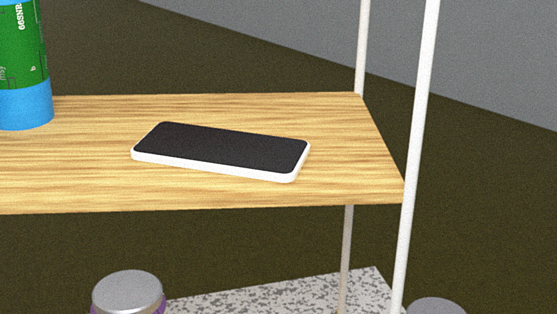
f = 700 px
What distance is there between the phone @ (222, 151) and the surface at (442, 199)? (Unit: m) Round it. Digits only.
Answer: 2.0
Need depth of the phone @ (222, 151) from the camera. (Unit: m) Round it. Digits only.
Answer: 0.6
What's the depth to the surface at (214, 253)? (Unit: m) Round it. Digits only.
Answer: 2.1
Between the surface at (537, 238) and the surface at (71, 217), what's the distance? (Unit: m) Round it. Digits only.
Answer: 1.5
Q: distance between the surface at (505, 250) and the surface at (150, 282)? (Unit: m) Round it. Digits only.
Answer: 1.7
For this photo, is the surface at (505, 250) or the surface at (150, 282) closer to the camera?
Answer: surface at (150, 282)
